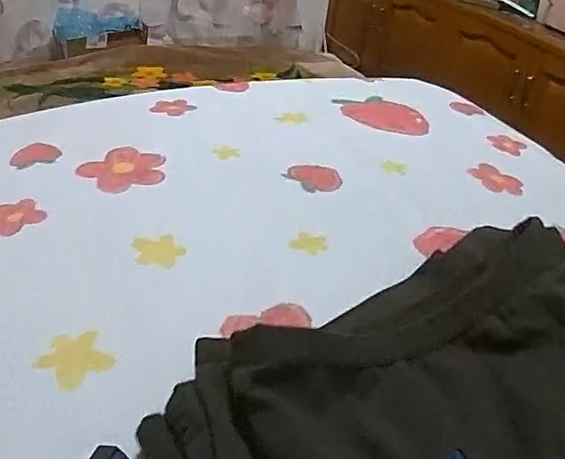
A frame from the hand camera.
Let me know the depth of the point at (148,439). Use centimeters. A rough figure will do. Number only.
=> 15
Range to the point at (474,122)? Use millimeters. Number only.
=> 443
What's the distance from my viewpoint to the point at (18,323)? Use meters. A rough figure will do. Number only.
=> 0.19
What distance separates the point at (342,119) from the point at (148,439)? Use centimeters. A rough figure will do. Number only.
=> 30
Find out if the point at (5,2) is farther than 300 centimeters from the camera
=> no
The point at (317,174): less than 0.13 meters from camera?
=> no
